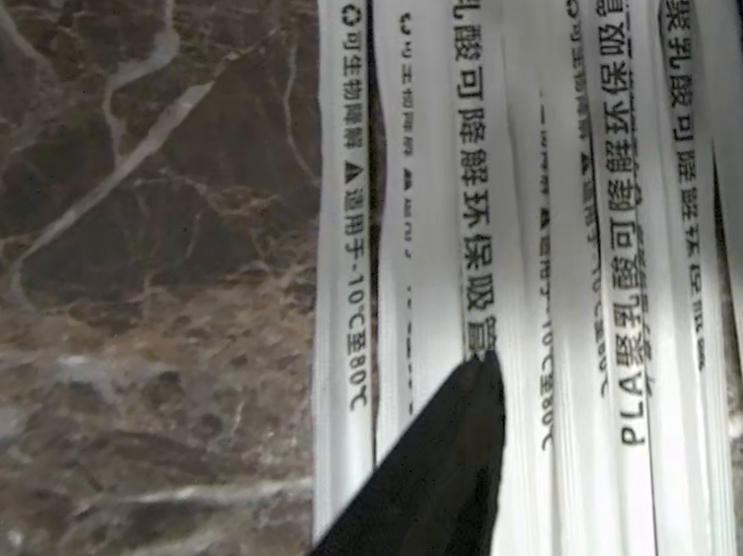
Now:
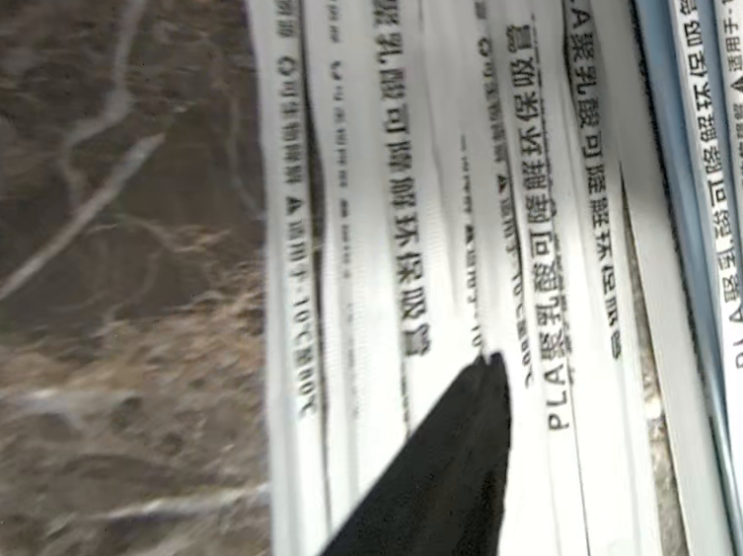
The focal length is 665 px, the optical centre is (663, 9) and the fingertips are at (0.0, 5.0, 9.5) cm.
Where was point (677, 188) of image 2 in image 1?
out of view
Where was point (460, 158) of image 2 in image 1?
[538, 131]
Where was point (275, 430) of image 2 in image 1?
[322, 420]
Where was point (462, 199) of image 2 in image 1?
[538, 178]
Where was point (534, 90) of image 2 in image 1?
[623, 60]
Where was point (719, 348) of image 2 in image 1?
out of view
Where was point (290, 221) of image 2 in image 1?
[347, 190]
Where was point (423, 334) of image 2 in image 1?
[490, 328]
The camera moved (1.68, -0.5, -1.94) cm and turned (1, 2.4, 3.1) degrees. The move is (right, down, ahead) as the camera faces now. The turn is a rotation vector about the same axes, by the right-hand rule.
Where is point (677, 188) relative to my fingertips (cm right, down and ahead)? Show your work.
Same point in image 1: out of view, so can't triangulate
Depth ≈ 15.9 cm
Right of the camera ≈ 0.3 cm
Down from the camera ≈ 4.0 cm
From the fingertips = (right, down, depth) - fingertips = (0.3, 4.0, 15.9) - (0.0, 5.0, 9.5) = (0.3, -1.0, 6.4) cm
Between the fingers? no
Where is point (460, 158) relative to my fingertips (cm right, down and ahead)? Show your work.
Same point in image 1: (538, 131)
Lens distortion: small
Corrected for the turn = (538, 131) rotated by (-1, -2.4, -3.1) degrees = (516, 152)
Parallax in x = 516 - 460 = 56 px
Pixels from centre = 516 - 663 = -147 px
Depth = (focal length * move right - pixels from centre * move ahead) / parallax = (665 * 1.68 - (-147) * (-1.94)) / 56 = (1117.2 - 285.18) / 56 = 832.02 / 56 = 14.9 cm
Right of the camera ≈ -4.5 cm
Down from the camera ≈ 3.1 cm
From the fingertips = (right, down, depth) - fingertips = (-4.5, 3.1, 14.9) - (0.0, 5.0, 9.5) = (-4.5, -1.9, 5.4) cm
Between the fingers? no
